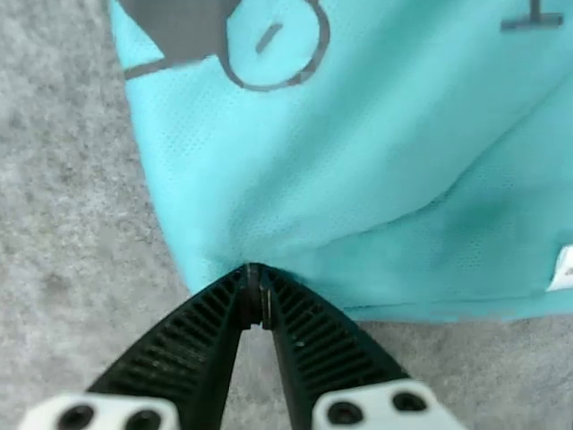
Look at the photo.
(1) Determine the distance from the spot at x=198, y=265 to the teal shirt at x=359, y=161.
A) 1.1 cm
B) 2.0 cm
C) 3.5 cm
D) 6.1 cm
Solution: D)
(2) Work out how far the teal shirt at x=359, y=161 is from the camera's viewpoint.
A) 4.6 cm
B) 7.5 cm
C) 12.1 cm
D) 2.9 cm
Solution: C)
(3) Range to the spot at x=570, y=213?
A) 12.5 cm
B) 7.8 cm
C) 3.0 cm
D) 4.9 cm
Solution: A)
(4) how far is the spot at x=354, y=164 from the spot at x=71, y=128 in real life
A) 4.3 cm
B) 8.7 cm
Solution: B)
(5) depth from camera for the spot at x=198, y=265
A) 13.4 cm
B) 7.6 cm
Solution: A)
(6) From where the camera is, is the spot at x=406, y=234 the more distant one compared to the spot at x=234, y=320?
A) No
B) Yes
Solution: B)
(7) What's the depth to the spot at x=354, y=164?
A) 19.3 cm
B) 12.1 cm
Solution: B)
